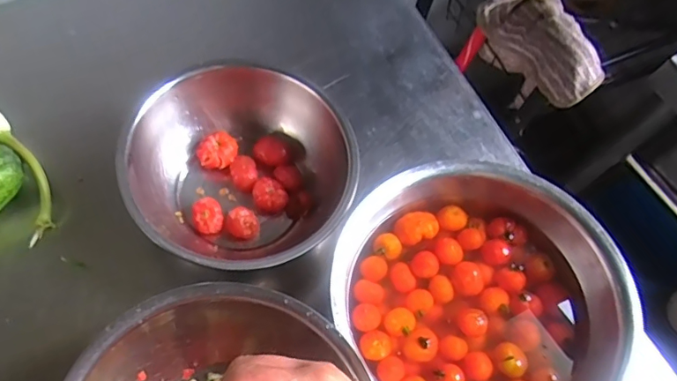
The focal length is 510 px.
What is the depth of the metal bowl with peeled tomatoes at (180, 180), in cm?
49.0
